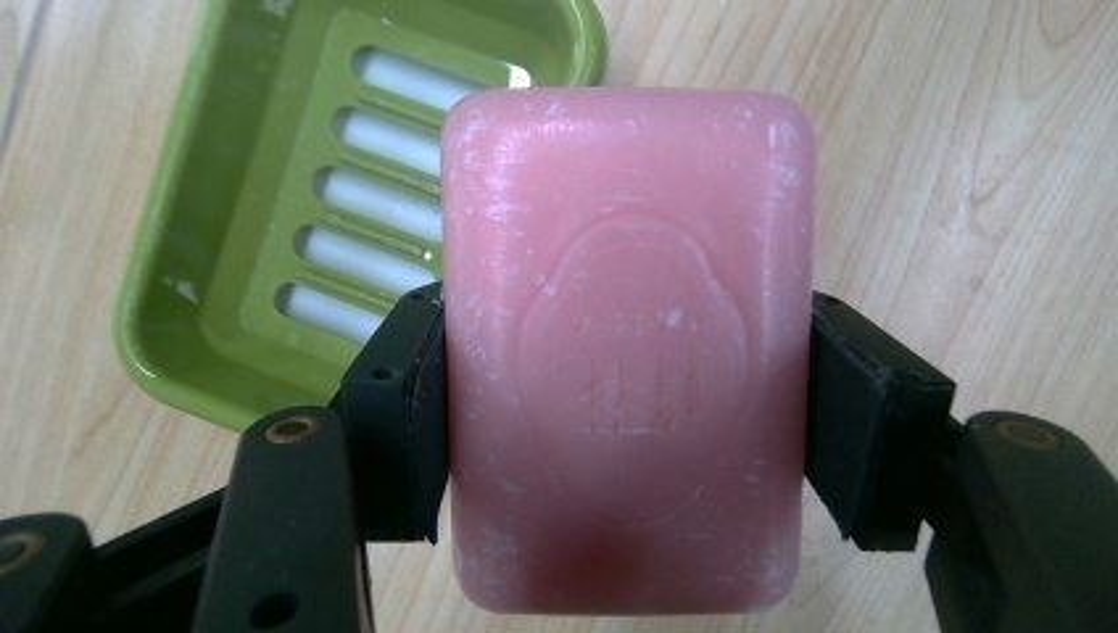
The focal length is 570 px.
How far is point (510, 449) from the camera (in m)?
0.070
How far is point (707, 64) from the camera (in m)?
0.159
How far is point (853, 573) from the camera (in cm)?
17.0
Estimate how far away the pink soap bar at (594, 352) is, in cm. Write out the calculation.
Physical size: about 4.6 cm
Endpoints: (449, 352), (808, 352)
Size in pixels = 808 - 449 = 359 px
Depth = focal length * physical size / size in pixels = 570 * 4.6 / 359 = 7.3 cm
